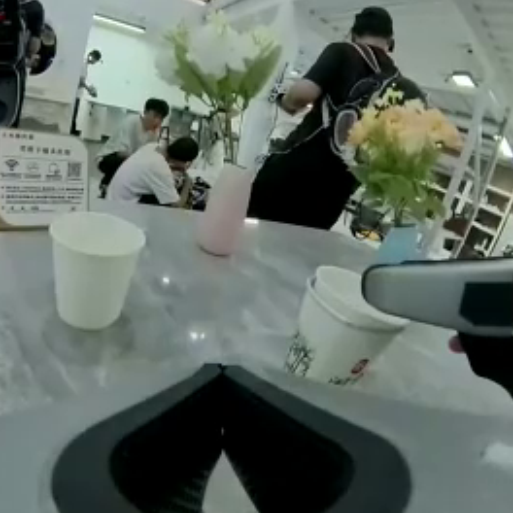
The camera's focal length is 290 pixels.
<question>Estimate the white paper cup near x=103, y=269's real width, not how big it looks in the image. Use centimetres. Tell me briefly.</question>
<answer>Around 5.6 cm, I'd say.</answer>
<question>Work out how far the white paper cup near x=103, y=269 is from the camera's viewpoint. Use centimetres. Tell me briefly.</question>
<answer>19.1 cm or so.</answer>
